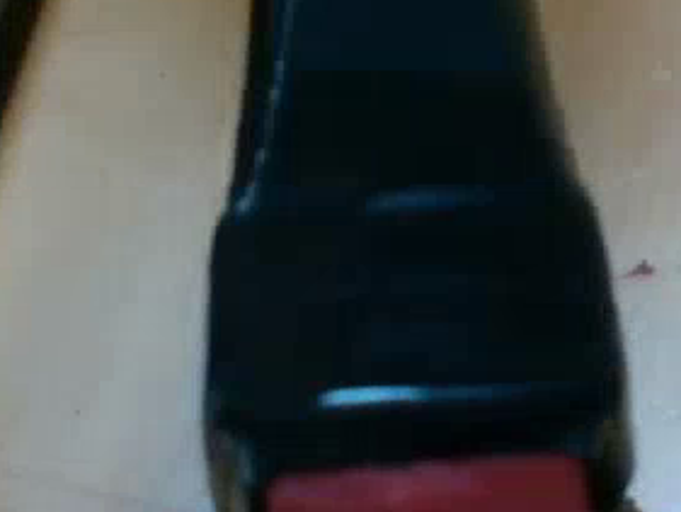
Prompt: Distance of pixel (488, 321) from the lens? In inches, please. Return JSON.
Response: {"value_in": 3.8}

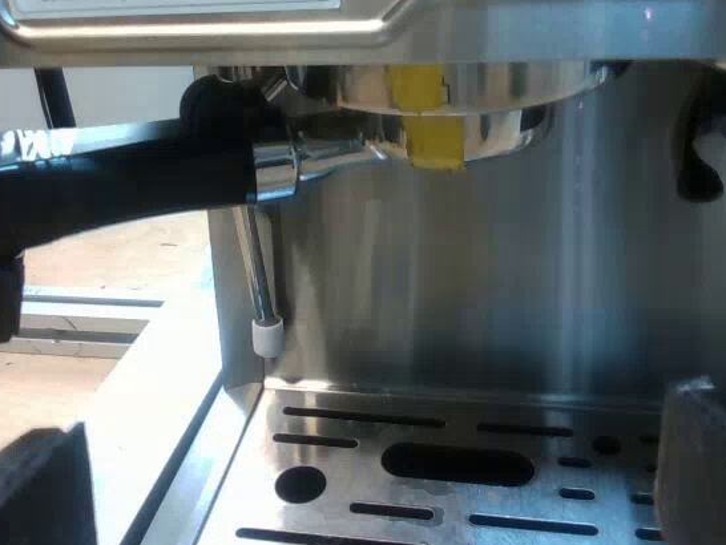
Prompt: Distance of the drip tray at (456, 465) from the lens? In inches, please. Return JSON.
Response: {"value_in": 11.9}

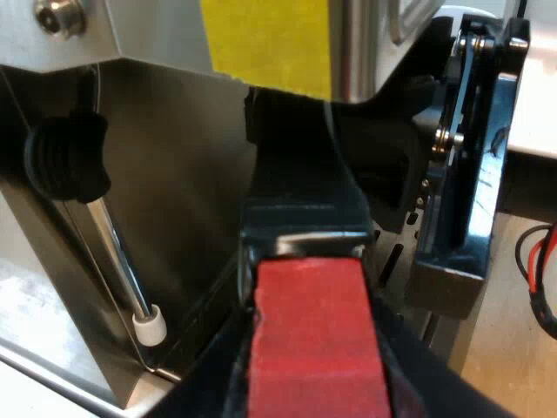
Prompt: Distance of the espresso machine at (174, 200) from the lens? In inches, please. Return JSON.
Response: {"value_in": 9.4}

